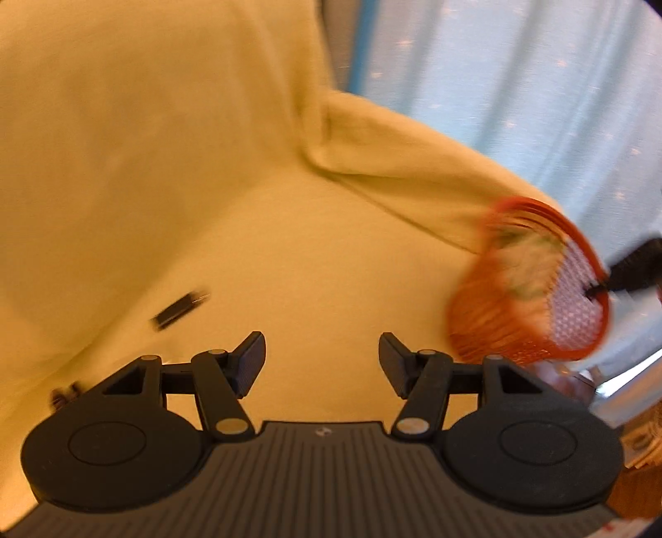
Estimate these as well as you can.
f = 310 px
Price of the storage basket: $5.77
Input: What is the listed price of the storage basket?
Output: $5.77
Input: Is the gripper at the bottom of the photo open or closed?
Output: The gripper is open, with a wide gap between its two fingers.
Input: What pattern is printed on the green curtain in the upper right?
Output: The curtain is light blue, with small stars.
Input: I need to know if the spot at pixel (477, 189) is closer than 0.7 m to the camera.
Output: Yes.
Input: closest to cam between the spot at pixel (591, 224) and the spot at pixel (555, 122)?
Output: The spot at pixel (555, 122).
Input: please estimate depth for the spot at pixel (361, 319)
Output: ~0.413 m.
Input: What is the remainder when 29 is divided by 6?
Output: The remainder is 5.
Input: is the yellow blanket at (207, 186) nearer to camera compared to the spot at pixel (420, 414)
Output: No.
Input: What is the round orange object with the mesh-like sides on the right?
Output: It is an orange mesh basket or bin.
